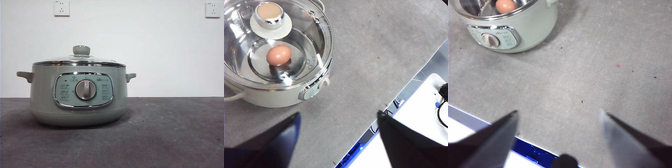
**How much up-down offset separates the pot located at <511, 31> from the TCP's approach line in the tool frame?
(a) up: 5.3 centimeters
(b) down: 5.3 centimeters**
a

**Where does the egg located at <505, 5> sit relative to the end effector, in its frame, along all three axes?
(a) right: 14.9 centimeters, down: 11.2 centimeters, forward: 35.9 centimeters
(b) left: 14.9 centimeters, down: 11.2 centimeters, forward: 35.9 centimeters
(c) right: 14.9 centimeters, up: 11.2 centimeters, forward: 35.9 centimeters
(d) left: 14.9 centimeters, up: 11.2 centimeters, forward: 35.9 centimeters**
d

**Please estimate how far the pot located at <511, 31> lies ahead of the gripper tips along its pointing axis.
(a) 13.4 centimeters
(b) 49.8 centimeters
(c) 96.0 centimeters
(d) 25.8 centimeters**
d

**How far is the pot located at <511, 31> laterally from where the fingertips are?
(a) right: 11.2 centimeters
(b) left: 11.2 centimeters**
b

